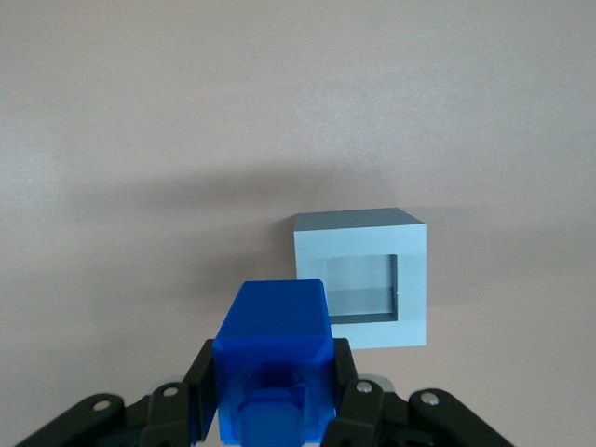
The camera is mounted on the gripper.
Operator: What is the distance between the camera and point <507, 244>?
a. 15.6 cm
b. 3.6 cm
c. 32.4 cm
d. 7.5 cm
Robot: c
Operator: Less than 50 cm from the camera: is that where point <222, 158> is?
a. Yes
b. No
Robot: a
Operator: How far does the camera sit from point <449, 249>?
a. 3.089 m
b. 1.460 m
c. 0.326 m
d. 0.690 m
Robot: c
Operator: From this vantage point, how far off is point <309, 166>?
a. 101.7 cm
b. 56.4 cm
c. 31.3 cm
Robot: c
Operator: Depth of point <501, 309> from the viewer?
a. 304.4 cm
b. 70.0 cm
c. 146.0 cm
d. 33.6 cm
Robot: d
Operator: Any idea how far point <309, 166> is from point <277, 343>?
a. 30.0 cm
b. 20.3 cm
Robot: b
